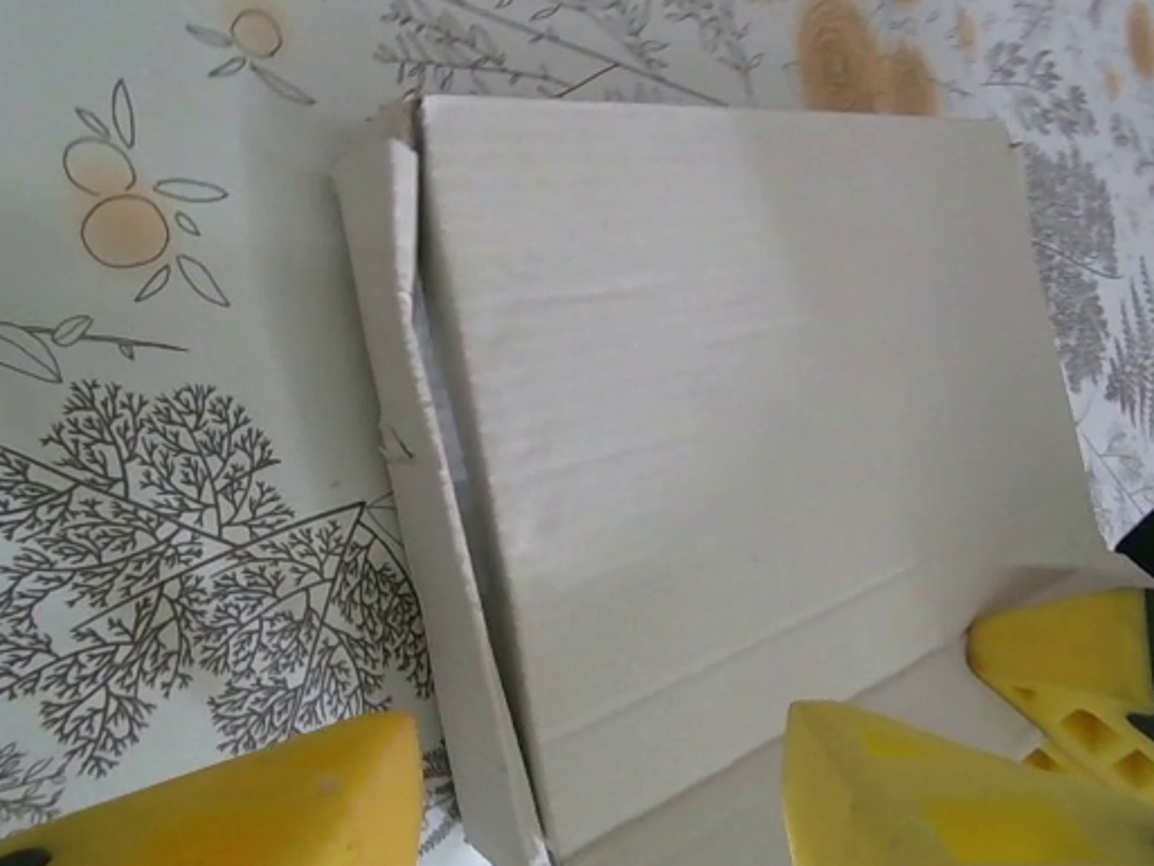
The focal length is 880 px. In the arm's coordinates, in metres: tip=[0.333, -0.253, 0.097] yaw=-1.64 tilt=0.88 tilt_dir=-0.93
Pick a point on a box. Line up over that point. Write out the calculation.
Box: at (741, 428)
Going straight down, the gripper lands at: (299, 657)
Gap right in the image: about 0.073 m
Gap up in the image: about 0.040 m
Image right, in the arm's axes = (cos(yaw), sin(yaw)) = (cos(-1.64), sin(-1.64)) = (-0.069, -0.998)
Image up, in the arm's axes = (-sin(yaw), cos(yaw)) = (0.998, -0.069)
Move = gap right * image right + gap up * image up = 0.073 * (-0.069, -0.998) + 0.040 * (0.998, -0.069) = (0.035, -0.076) m
Goal = tip + move = (0.333, -0.253) + (0.035, -0.076) = (0.368, -0.329) m
Distance to move = sqrt(0.035^2 + (-0.076)^2) = 0.084 m
Lined up to begin with (within 0.02 m)? 0.084 >= 0.02, so no
